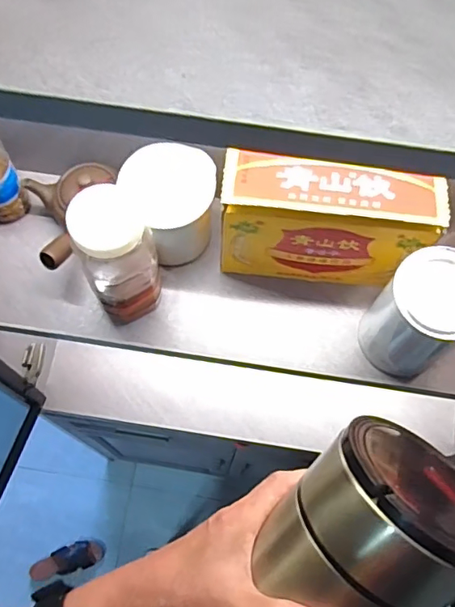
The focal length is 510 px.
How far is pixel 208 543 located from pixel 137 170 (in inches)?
16.96

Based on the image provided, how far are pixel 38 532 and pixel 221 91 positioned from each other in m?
1.636

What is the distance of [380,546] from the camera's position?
0.250m

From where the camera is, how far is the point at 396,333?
0.586 m

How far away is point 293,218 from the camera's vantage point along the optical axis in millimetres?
557

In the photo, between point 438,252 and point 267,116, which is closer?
point 267,116

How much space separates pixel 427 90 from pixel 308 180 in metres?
0.268

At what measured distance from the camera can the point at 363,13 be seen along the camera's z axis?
308 millimetres

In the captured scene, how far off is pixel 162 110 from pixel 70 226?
0.799 ft

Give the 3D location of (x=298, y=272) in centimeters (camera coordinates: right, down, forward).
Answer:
(8.6, -3.3, 63.9)

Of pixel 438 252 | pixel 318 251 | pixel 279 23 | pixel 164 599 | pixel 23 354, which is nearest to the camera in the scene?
pixel 164 599

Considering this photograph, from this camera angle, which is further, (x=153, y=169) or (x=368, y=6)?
(x=153, y=169)

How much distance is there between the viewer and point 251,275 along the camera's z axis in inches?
26.00

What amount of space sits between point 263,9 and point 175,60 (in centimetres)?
5.8

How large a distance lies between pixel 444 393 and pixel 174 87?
0.482 meters

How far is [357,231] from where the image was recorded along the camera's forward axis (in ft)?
1.848

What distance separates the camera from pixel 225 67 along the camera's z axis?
294 millimetres

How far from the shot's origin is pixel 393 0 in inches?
12.27

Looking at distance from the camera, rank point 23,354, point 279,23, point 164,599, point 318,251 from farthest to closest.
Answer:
point 23,354
point 318,251
point 279,23
point 164,599

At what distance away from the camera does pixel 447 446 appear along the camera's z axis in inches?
34.80

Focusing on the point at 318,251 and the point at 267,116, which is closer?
the point at 267,116

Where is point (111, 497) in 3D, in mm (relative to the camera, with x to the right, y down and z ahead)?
(-392, 657, 1623)

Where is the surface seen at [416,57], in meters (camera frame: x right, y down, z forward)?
(0.099, -0.125, 0.299)
